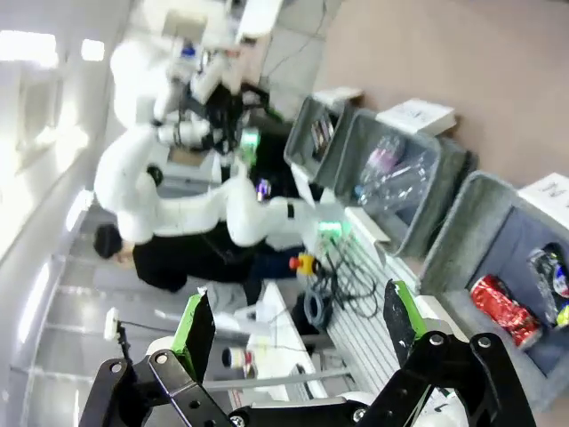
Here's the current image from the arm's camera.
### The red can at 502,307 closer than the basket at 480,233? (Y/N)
Y

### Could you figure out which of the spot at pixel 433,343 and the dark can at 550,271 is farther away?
the dark can at 550,271

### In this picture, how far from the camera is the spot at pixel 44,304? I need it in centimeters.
~258.6cm

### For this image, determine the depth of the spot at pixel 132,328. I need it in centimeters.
~297.3cm

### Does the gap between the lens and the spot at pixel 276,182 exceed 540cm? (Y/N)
N

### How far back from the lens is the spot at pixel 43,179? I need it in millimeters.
~2519mm

